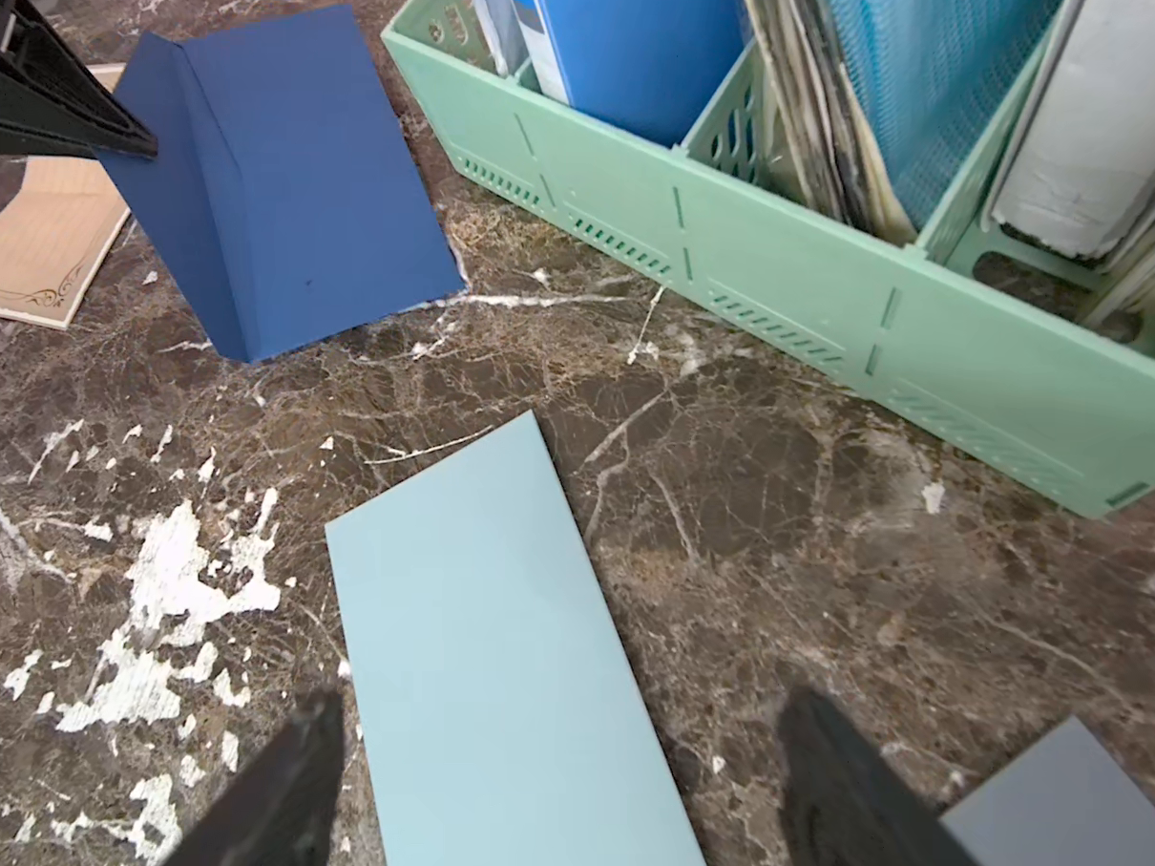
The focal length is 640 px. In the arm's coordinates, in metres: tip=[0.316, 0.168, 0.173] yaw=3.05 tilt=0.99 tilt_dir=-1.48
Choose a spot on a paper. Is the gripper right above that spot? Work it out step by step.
Paper: at (537, 833)
Going straight down, the gripper lands at: (683, 735)
Gap right in the picture ~ -0.054 m
Gap up in the picture ~ -0.029 m
Picture right, in the arm's axes = (cos(yaw), sin(yaw)) = (cos(3.05), sin(3.05)) = (-0.996, 0.091)
Picture up, in the arm's axes = (-sin(yaw), cos(yaw)) = (-0.091, -0.996)
Move = gap right * picture right + gap up * picture up = -0.054 * (-0.996, 0.091) + (-0.029) * (-0.091, -0.996) = (0.056, 0.024) m
New position = tip + move = (0.316, 0.168) + (0.056, 0.024) = (0.372, 0.192) m
Distance to move = sqrt(0.056**2 + 0.024**2) = 0.061 m
Lined up (within 0.02 m)? 0.061 >= 0.02, so no
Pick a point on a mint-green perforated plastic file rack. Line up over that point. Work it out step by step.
Mint-green perforated plastic file rack: at (1091, 415)
Going straight down, the gripper lands at: (683, 735)
Gap right in the picture ~ 0.129 m
Gap up in the picture ~ 0.075 m
Picture right, in the arm's axes = (cos(yaw), sin(yaw)) = (cos(3.05), sin(3.05)) = (-0.996, 0.091)
Picture up, in the arm's axes = (-sin(yaw), cos(yaw)) = (-0.091, -0.996)
Move = gap right * picture right + gap up * picture up = 0.129 * (-0.996, 0.091) + 0.075 * (-0.091, -0.996) = (-0.135, -0.063) m
New position = tip + move = (0.316, 0.168) + (-0.135, -0.063) = (0.181, 0.105) m
Distance to move = sqrt((-0.135)**2 + (-0.063)**2) = 0.149 m
Lined up already (within 0.02 m)? 0.149 >= 0.02, so no
